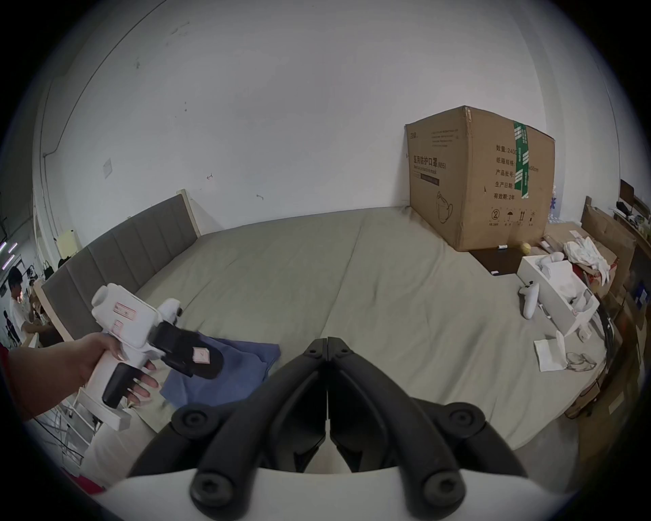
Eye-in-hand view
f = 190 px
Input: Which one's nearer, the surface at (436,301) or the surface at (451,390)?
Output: the surface at (451,390)
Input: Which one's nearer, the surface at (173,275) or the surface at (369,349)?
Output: the surface at (369,349)
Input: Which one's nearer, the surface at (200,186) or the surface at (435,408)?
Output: the surface at (435,408)
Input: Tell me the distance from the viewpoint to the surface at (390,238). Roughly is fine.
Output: roughly 732 mm
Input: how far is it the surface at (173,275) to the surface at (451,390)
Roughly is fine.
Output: roughly 1087 mm
